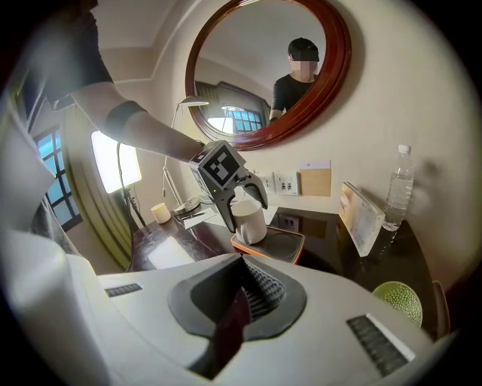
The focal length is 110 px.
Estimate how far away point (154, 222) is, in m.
0.578
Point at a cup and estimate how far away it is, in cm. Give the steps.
Pixel: (249, 220)
Edges: (236, 224), (264, 218)
Apparent size = sqrt((264 - 236)**2 + (224 - 218)**2) = 29 px
Real size ~ 6.8 cm
Distance = focal length * real size / apparent size = 110 * 6.8 / 29 = 25.8 cm
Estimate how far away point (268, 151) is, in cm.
39.8
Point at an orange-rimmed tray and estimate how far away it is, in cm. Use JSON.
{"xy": [279, 244], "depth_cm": 25.5}
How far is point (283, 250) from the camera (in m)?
0.235
